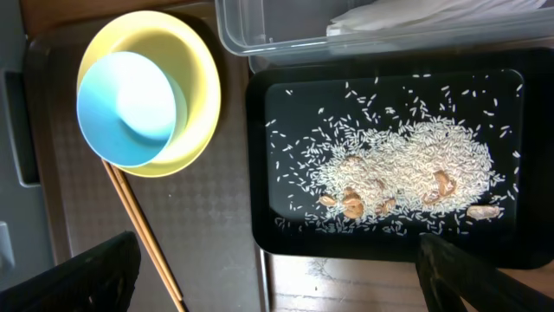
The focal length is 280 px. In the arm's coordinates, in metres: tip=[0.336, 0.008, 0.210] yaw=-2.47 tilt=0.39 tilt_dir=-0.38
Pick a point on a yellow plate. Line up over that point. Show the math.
Yellow plate: at (147, 33)
Going straight down, the gripper lands at: (315, 168)
Gap right in the picture: about -0.192 m
Gap up in the picture: about 0.152 m
Picture right, in the arm's axes = (cos(yaw), sin(yaw)) = (cos(-2.47), sin(-2.47)) = (-0.783, -0.622)
Picture up, in the arm's axes = (-sin(yaw), cos(yaw)) = (0.622, -0.783)
Move = gap right * picture right + gap up * picture up = -0.192 * (-0.783, -0.622) + 0.152 * (0.622, -0.783) = (0.245, 0.000) m
New position = tip + move = (0.336, 0.008) + (0.245, 0.000) = (0.581, 0.008) m
Distance to move = sqrt(0.245^2 + 0.000^2) = 0.245 m
Lined up before the move (within 0.02 m)? 0.245 >= 0.02, so no
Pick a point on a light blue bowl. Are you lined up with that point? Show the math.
Light blue bowl: at (125, 99)
Going straight down, the gripper lands at: (315, 168)
Gap right in the picture: about -0.232 m
Gap up in the picture: about 0.078 m
Picture right, in the arm's axes = (cos(yaw), sin(yaw)) = (cos(-2.47), sin(-2.47)) = (-0.783, -0.622)
Picture up, in the arm's axes = (-sin(yaw), cos(yaw)) = (0.622, -0.783)
Move = gap right * picture right + gap up * picture up = -0.232 * (-0.783, -0.622) + 0.078 * (0.622, -0.783) = (0.230, 0.083) m
New position = tip + move = (0.336, 0.008) + (0.230, 0.083) = (0.566, 0.091) m
Distance to move = sqrt(0.230^2 + 0.083^2) = 0.245 m
Lined up (within 0.02 m)? 0.245 >= 0.02, so no
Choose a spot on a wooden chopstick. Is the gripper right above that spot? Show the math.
Wooden chopstick: at (124, 190)
Going straight down, the gripper lands at: (315, 168)
Gap right in the picture: about -0.241 m
Gap up in the picture: about -0.036 m
Picture right, in the arm's axes = (cos(yaw), sin(yaw)) = (cos(-2.47), sin(-2.47)) = (-0.783, -0.622)
Picture up, in the arm's axes = (-sin(yaw), cos(yaw)) = (0.622, -0.783)
Move = gap right * picture right + gap up * picture up = -0.241 * (-0.783, -0.622) + (-0.036) * (0.622, -0.783) = (0.166, 0.178) m
New position = tip + move = (0.336, 0.008) + (0.166, 0.178) = (0.502, 0.186) m
Distance to move = sqrt(0.166^2 + 0.178^2) = 0.243 m
Lined up (within 0.02 m)? 0.243 >= 0.02, so no
